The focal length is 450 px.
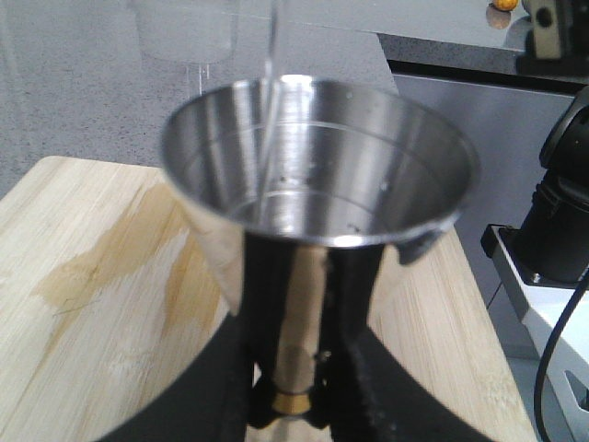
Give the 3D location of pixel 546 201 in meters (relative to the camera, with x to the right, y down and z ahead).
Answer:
(0.222, -0.001, 0.404)

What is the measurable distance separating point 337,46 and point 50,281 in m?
0.528

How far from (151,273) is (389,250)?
19.4cm

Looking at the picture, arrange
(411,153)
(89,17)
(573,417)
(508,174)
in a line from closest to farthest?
(411,153) → (573,417) → (89,17) → (508,174)

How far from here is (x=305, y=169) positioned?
0.120 m

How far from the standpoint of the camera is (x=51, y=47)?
1.668ft

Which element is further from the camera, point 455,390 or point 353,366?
point 455,390

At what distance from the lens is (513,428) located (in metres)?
0.189

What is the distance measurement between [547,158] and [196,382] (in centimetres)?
41.2

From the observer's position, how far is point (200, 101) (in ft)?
0.318

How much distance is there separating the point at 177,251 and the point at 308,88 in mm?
165

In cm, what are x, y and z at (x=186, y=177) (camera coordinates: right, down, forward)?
(-2.2, -0.5, 9.1)

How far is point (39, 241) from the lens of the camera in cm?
24.3

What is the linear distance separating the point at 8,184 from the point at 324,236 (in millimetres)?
270

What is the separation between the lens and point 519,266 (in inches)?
17.60

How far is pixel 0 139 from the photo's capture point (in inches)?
13.72

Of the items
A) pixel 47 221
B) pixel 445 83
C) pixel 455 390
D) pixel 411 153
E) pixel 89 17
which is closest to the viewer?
pixel 411 153

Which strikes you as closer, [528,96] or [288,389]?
[288,389]

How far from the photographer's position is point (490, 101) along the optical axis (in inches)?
31.52

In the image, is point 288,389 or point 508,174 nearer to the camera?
point 288,389

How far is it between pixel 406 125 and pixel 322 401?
62 mm

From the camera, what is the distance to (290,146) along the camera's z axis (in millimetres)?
116

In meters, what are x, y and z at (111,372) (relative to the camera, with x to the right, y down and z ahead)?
(-0.075, 0.070, 0.188)
